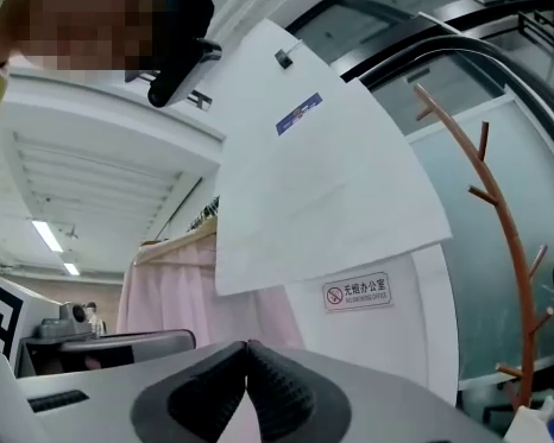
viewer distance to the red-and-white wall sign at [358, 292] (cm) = 59.5
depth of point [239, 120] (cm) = 143.3
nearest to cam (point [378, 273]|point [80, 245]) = point [378, 273]
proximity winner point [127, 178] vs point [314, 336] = point [314, 336]
